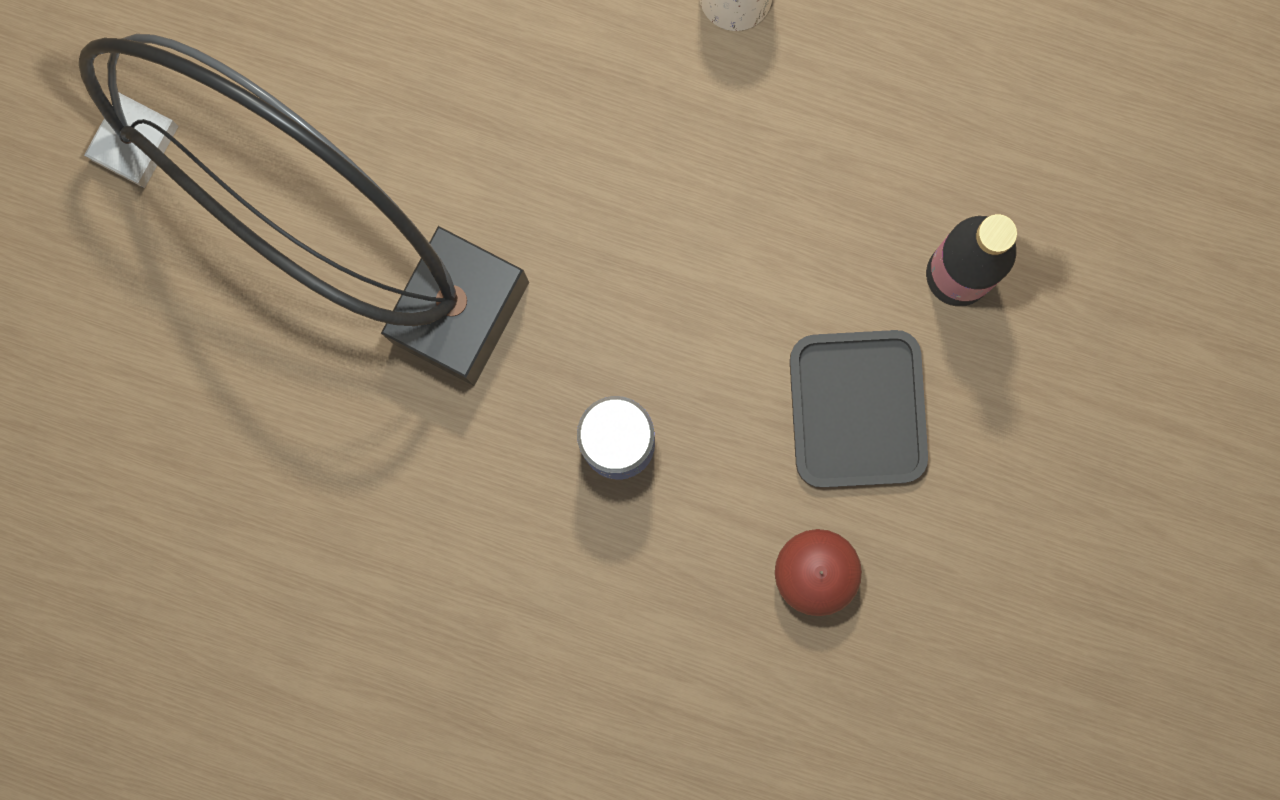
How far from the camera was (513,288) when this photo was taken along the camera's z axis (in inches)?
73.46

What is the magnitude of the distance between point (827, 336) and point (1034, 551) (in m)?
0.269

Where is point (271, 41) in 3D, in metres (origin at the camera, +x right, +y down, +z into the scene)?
(-0.340, -0.331, 1.972)

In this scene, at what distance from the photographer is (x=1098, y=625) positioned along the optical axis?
191.7 cm

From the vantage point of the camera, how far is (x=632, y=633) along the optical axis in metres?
1.922

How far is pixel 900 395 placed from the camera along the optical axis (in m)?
1.934

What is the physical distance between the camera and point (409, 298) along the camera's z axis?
1.864 m

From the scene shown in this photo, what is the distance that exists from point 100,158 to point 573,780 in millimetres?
705

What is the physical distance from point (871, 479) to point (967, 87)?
1.222 feet

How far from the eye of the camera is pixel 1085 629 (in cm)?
191.7

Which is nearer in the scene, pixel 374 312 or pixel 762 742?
pixel 374 312

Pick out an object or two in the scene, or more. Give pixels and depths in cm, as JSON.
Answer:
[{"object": "tray", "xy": [858, 408], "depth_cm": 193.3}]

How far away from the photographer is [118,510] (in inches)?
76.26

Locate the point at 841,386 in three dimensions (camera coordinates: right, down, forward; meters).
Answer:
(0.183, -0.012, 1.935)

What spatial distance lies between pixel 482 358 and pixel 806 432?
0.300 meters

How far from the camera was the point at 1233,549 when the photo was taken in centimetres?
192.1
